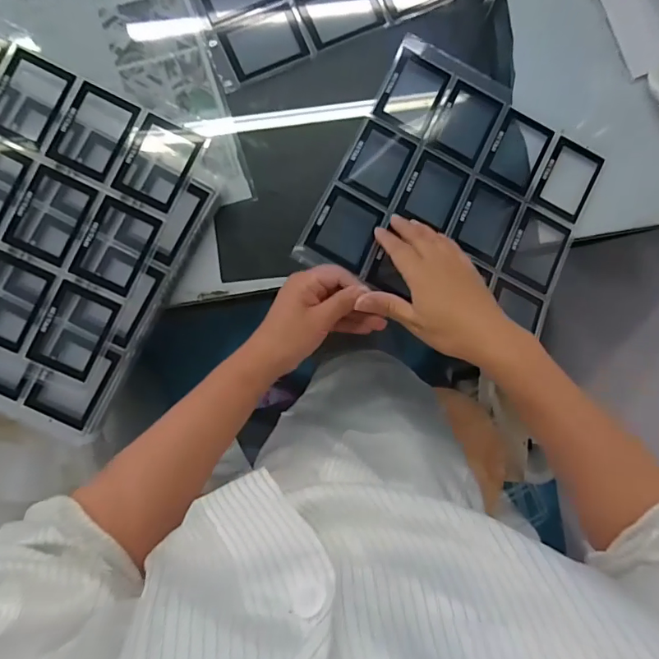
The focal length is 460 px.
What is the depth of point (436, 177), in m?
0.48
